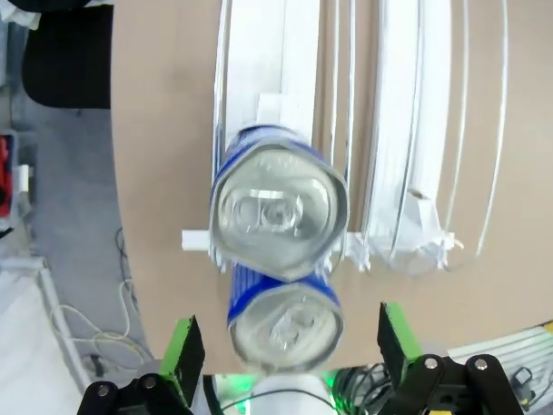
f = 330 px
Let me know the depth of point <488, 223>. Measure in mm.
About 290 mm.
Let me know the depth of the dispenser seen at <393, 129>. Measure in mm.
About 250 mm.
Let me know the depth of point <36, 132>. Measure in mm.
About 1061 mm.
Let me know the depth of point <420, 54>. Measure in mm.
About 233 mm.
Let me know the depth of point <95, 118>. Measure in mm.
About 1073 mm.
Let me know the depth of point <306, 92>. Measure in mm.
About 237 mm.
